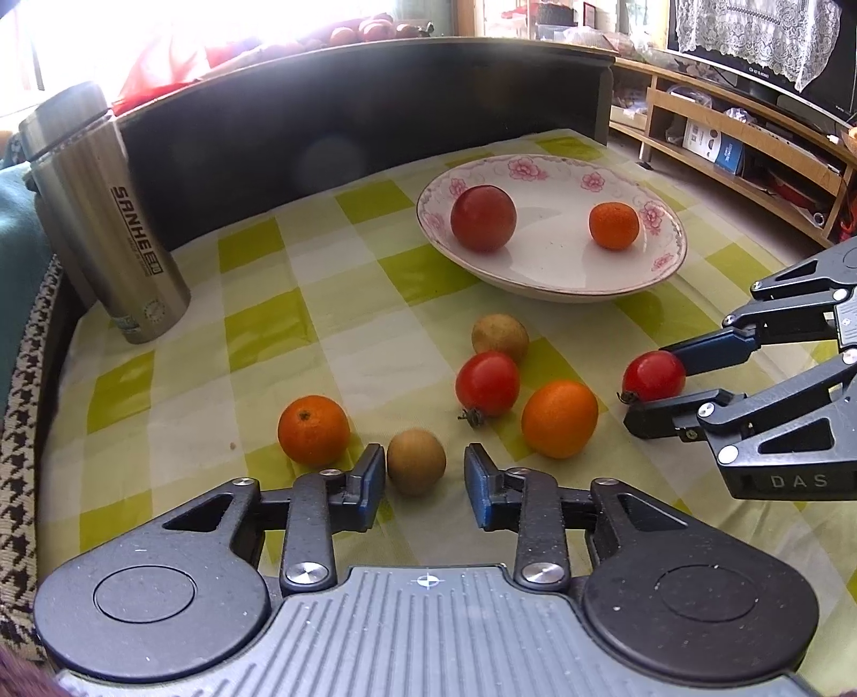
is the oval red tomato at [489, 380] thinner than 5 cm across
yes
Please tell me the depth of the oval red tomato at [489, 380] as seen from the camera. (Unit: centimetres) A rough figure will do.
approximately 17 cm
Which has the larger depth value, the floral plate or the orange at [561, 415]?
the floral plate
